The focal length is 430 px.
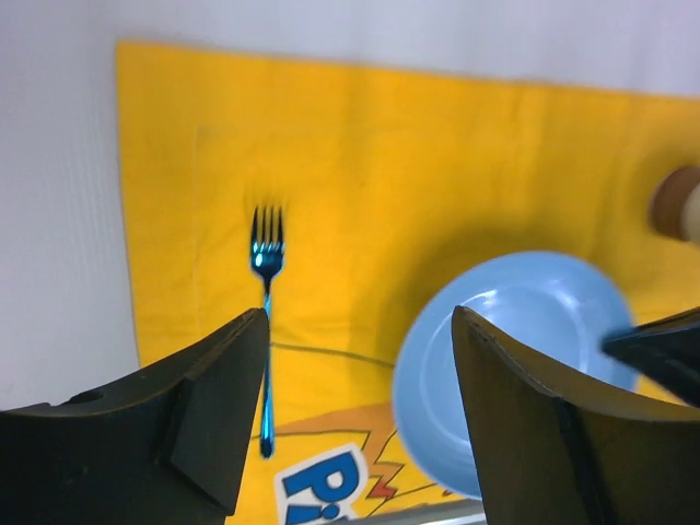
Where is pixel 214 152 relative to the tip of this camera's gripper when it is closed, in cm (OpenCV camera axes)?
(-9.2, -9.1, 12.6)

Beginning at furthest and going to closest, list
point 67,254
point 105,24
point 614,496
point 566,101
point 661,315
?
point 661,315 > point 566,101 > point 67,254 > point 105,24 > point 614,496

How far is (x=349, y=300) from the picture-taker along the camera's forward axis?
33.0 centimetres

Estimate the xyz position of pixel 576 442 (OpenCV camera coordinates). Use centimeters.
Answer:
(3.3, 2.7, 6.3)

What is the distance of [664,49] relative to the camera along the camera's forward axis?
0.34 metres

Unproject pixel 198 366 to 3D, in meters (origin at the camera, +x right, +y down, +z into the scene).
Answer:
(-0.034, 0.022, 0.092)

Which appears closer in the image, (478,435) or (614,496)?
(614,496)

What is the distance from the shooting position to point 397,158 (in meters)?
0.31

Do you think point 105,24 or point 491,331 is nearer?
point 491,331

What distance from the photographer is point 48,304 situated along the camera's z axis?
0.28 m

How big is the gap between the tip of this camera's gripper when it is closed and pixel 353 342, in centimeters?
19.7

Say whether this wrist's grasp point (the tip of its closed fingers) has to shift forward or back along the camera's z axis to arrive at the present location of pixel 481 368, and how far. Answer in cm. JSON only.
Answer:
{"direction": "back", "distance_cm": 3.7}

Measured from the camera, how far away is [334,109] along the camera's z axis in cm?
28.7

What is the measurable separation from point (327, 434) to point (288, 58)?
0.957 ft

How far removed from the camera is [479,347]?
11.4 cm

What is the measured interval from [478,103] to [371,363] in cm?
21.7

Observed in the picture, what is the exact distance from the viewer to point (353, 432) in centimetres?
36.8

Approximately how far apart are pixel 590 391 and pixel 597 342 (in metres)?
0.33

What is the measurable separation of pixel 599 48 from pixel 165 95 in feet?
1.04

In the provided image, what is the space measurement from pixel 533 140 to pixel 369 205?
0.14 metres

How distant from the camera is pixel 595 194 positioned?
357 millimetres

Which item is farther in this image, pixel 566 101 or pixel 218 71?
pixel 566 101

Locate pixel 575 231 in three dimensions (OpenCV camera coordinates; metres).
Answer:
(0.188, -0.027, 0.363)

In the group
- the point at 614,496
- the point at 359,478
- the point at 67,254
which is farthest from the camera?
the point at 359,478

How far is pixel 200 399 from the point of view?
0.291ft

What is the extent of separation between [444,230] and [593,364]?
18.3 centimetres

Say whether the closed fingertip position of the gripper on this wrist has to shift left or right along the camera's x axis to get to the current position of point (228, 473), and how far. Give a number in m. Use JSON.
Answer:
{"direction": "left", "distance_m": 0.033}
